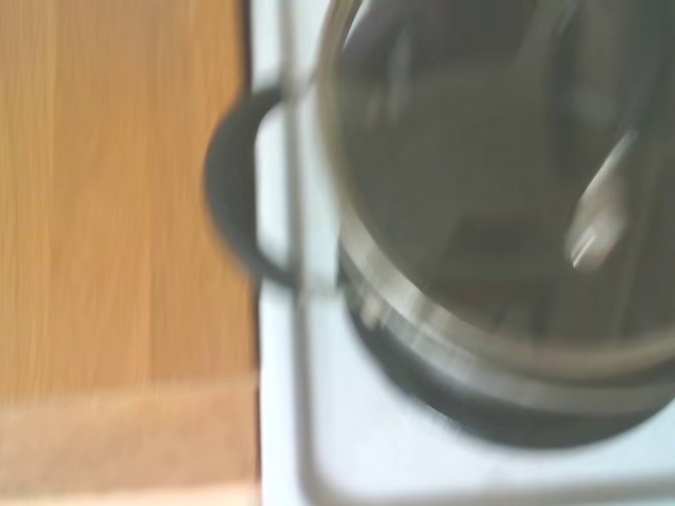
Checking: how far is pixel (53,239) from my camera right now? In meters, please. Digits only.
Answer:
0.338
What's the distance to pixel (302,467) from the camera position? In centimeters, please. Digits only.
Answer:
30.8
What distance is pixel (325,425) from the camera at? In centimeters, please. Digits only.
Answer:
31.2
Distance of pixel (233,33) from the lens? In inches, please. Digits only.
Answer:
13.7
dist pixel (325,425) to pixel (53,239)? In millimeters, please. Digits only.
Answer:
174
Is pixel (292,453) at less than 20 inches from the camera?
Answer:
yes
